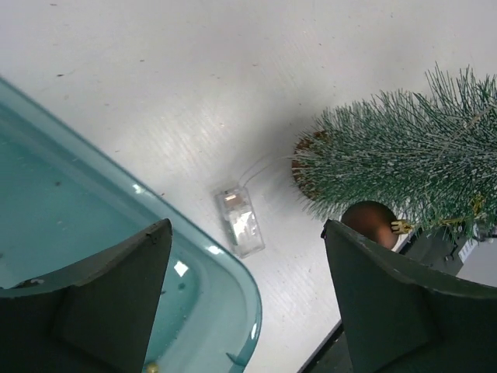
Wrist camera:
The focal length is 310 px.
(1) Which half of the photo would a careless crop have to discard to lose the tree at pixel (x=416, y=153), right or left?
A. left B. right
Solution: B. right
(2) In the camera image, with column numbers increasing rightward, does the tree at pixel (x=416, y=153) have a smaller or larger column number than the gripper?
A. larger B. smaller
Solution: A. larger
